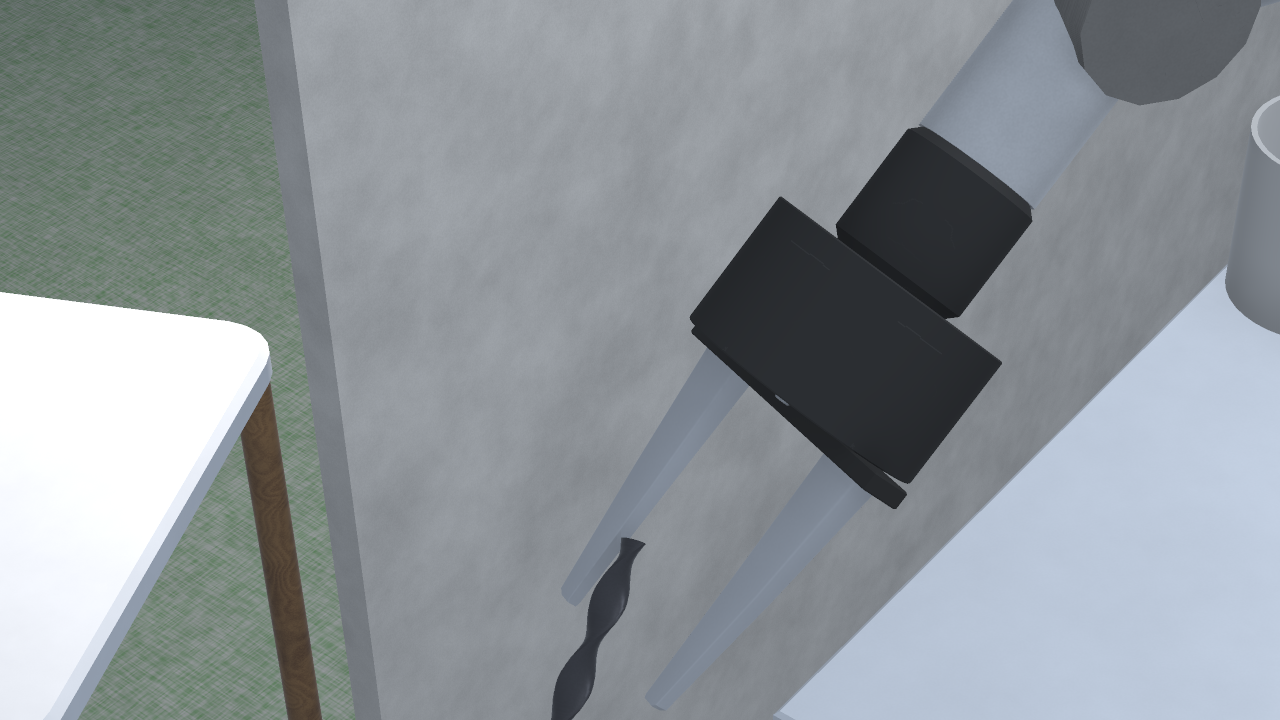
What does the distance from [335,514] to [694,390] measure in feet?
1.401

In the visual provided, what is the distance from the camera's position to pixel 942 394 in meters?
0.643

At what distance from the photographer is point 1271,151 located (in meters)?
1.174

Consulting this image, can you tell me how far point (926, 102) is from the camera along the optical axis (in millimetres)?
1390

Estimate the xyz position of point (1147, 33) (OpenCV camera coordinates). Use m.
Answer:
(0.141, -0.091, 0.637)

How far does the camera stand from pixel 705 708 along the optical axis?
1466mm

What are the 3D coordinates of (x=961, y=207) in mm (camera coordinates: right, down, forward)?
(90, -43, 644)

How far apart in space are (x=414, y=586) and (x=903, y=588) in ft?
0.860

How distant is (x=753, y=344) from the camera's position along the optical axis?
0.639 m

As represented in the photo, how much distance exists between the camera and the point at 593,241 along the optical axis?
3.791 ft

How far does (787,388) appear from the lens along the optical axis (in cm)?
63.4

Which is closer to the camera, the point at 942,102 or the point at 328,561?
the point at 942,102

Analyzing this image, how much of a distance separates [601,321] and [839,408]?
563mm

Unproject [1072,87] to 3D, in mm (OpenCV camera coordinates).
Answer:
(121, -76, 643)

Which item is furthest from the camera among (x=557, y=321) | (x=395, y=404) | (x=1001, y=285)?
(x=1001, y=285)

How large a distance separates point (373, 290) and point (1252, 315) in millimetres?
451

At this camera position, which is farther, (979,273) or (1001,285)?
(1001,285)

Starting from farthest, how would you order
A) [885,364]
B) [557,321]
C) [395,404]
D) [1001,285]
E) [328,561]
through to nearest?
[328,561] > [1001,285] > [557,321] > [395,404] > [885,364]

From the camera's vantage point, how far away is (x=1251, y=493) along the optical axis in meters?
1.064

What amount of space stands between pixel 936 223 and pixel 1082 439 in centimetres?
47.5

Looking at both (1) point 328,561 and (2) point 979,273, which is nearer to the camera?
(2) point 979,273

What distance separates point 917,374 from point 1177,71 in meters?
0.114

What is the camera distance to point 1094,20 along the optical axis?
24.78 inches
